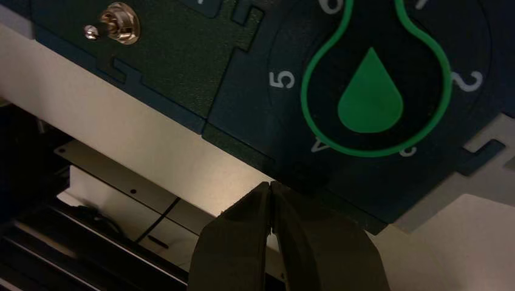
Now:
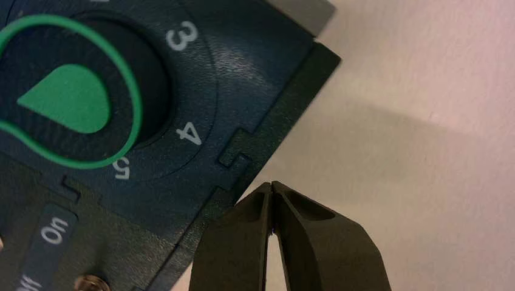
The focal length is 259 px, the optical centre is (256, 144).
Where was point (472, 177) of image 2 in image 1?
out of view
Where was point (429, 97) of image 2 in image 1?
out of view
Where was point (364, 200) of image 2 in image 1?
out of view
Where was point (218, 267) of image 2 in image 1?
on the gripper
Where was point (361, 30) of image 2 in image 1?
out of view
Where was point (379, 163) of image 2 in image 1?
out of view
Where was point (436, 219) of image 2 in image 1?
out of view
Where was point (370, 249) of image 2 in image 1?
on the gripper
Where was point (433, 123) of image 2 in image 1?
out of view
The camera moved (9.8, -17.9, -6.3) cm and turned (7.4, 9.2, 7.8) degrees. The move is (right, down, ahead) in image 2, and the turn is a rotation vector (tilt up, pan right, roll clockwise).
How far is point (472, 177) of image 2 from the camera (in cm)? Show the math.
Same point in image 1: out of view, so can't triangulate
Depth ≈ 18.0 cm
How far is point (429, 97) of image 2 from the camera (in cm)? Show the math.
Same point in image 1: out of view, so can't triangulate
Depth ≈ 16.4 cm
